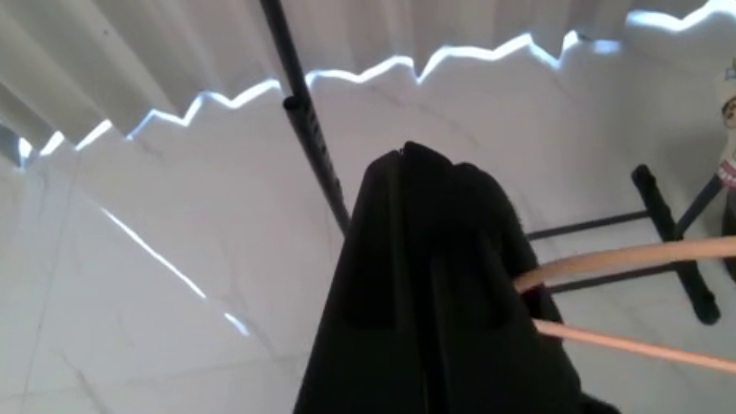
- closer to camera (the point at (240, 58) vs the point at (212, 366)): the point at (212, 366)
- the point at (306, 336) depth (from camera): 1.27 m
- the point at (712, 104) z distance from camera: 1.41 m
- range to the point at (10, 27): 1.25 m
- more remote of the point at (576, 34) and the point at (26, 410): the point at (576, 34)
- est. distance the point at (712, 104) to the point at (306, 336): 1.24 m
